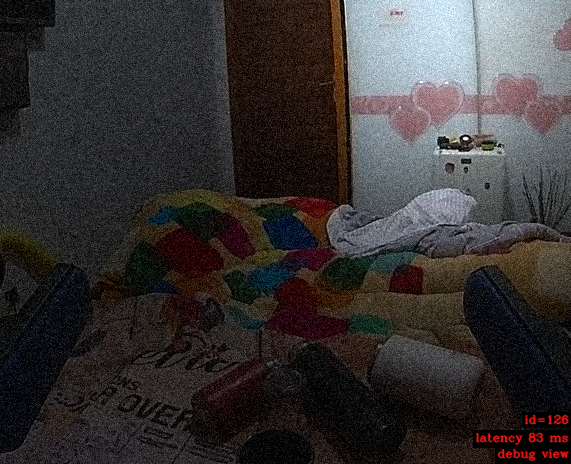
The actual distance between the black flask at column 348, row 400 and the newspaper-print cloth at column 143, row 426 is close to 10.7 inches.
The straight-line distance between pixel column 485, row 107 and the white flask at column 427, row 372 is 77.9 inches.
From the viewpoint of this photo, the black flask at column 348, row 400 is 19.6 inches away.
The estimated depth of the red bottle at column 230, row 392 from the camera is 21.0 inches.
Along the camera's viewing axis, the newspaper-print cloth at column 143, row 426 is 21.4 inches out.
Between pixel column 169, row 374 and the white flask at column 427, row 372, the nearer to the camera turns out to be the white flask at column 427, row 372.
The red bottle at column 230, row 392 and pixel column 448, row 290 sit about 22.7 inches from each other.
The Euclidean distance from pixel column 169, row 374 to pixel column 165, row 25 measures 90.5 inches.
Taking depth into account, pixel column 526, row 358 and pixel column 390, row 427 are 16.0 inches apart.
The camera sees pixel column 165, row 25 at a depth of 93.5 inches.
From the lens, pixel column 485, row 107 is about 82.5 inches away.
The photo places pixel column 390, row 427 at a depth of 17.8 inches.
